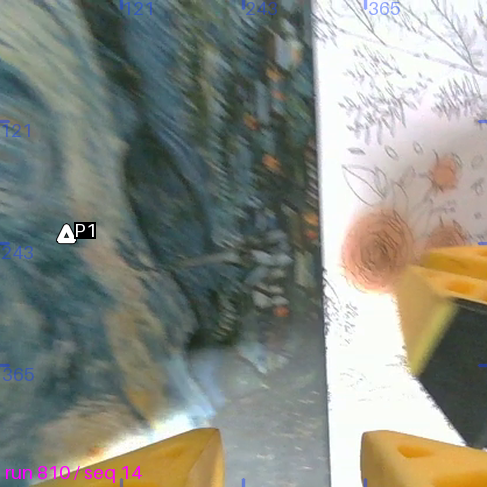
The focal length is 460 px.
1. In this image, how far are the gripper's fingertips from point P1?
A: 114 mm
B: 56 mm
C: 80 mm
A
